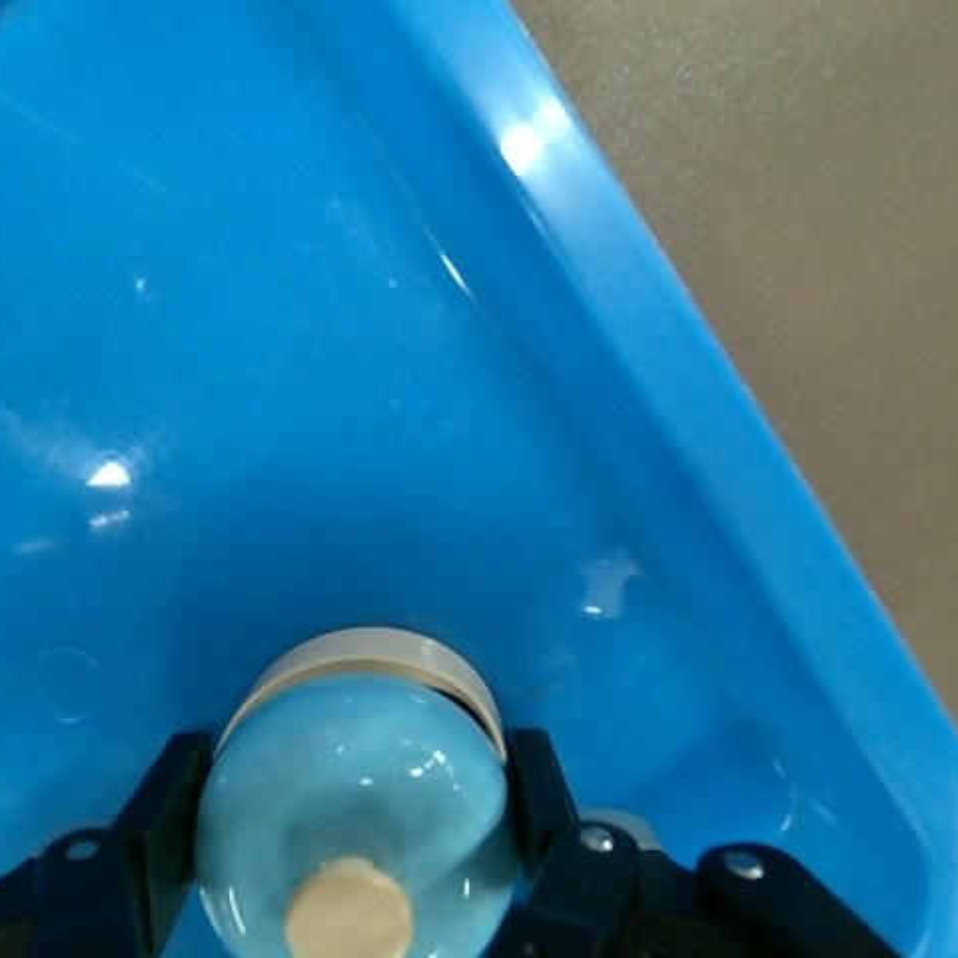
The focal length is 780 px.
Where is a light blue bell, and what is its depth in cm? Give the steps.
Location: (360, 805)
Opposite edges: (204, 792), (507, 792)
Span in the image = 507 - 204 = 303 px
Actual span ≈ 5.0 cm
Distance from the camera = focal length × actual span / span in the image = 780 × 5.0 / 303 = 12.9 cm
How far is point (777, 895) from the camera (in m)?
0.098
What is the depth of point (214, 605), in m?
0.154
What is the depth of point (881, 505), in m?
0.150
